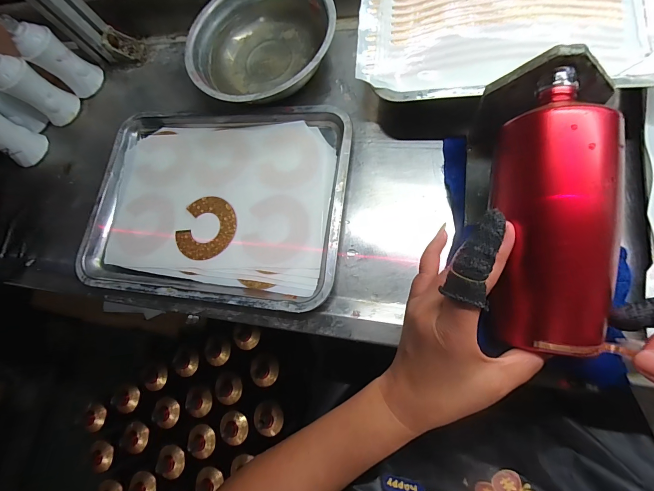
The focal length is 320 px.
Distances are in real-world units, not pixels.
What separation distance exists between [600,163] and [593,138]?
0.059ft

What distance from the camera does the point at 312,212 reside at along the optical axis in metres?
0.376

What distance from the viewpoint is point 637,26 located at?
1.015 ft

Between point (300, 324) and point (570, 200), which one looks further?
point (300, 324)

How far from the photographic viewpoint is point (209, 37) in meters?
0.446

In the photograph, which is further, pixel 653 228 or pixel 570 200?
pixel 653 228

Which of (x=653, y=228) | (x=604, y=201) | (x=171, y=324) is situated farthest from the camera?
(x=171, y=324)

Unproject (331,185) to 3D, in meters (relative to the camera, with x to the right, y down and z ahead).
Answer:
(0.005, -0.072, 0.380)

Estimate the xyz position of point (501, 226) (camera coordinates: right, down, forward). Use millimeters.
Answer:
(105, -11, 191)

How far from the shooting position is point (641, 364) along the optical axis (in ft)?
0.642

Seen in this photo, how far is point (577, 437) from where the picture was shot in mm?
341

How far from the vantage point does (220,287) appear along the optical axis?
14.59 inches

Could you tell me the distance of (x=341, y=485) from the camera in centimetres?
25.0

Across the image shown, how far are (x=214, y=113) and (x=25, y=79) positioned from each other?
11.62 inches

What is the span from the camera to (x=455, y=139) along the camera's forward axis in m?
0.364

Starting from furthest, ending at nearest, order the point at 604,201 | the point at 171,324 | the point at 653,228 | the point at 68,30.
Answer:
1. the point at 171,324
2. the point at 68,30
3. the point at 653,228
4. the point at 604,201

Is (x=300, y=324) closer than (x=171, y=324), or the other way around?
(x=300, y=324)

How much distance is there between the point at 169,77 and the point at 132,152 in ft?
0.475

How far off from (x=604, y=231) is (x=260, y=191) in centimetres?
34.1

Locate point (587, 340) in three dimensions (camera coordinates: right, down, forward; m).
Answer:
(0.181, 0.066, 0.219)

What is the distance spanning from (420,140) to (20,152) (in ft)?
2.000

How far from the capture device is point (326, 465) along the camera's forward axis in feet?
0.831

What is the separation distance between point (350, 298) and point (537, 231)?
18.7cm
